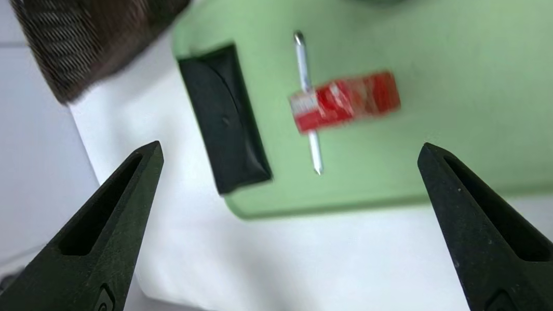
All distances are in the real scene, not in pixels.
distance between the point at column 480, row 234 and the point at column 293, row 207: 314 mm
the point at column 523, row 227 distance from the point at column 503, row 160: 207 mm
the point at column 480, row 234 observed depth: 83 mm
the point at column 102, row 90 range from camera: 606 mm
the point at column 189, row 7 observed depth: 403 mm
